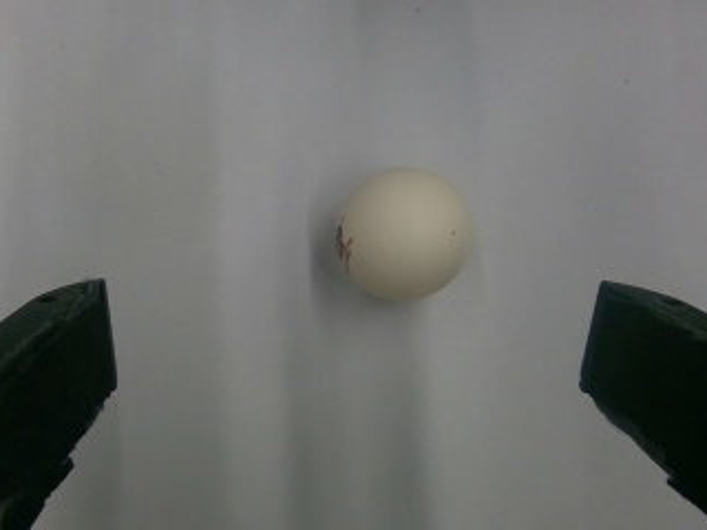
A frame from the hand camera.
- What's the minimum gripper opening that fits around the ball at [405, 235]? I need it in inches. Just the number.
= 1.5
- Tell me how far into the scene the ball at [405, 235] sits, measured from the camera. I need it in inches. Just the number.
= 5.2
